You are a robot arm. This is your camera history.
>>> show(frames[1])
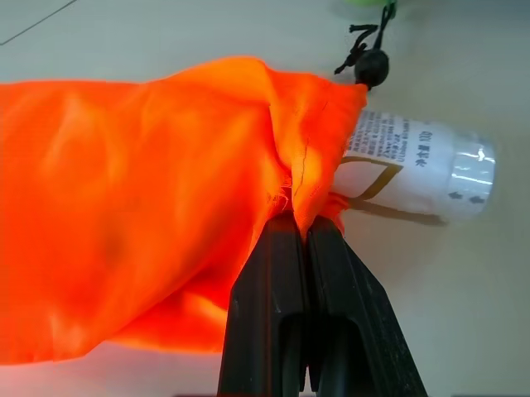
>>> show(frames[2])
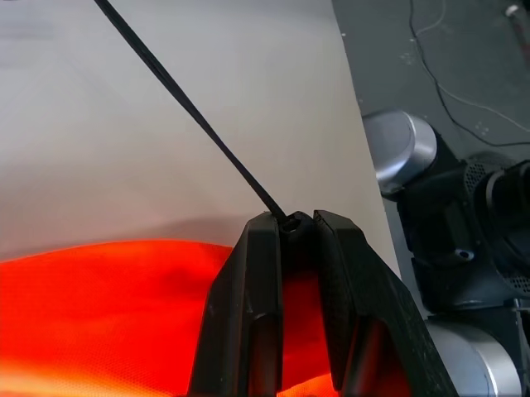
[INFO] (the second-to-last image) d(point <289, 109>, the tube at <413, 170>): 5 centimetres.
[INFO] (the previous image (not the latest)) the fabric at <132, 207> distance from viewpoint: 11 centimetres.
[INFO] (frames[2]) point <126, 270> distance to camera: 11 centimetres.
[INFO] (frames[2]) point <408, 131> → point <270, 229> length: 32 centimetres.
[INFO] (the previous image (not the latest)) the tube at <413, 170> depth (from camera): 11 centimetres.
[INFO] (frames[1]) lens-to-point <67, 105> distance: 15 centimetres.
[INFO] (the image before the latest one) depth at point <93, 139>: 13 centimetres.
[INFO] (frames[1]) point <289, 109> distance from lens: 10 centimetres.
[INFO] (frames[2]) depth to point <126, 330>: 10 centimetres.
